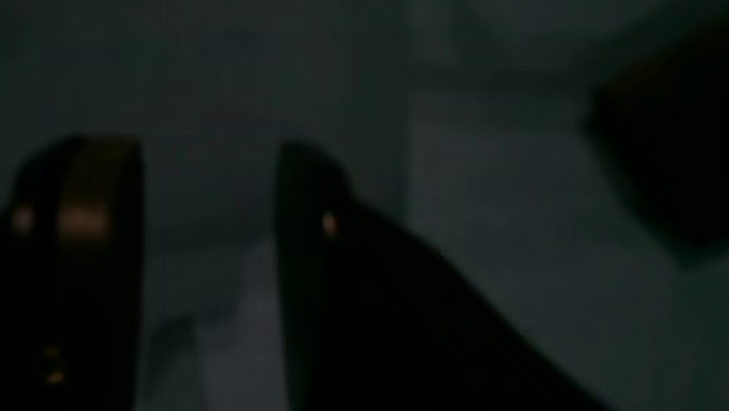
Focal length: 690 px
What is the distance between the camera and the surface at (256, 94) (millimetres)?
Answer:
It's 159 mm away.
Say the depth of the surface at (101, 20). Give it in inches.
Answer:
Roughly 6.1 in from the viewpoint.
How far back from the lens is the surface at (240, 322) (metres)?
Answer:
Looks like 0.157 m.
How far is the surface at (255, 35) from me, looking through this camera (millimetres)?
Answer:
Depth: 160 mm.
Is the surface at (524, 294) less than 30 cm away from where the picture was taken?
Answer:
yes
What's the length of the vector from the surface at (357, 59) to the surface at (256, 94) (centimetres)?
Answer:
Around 2.4 cm.
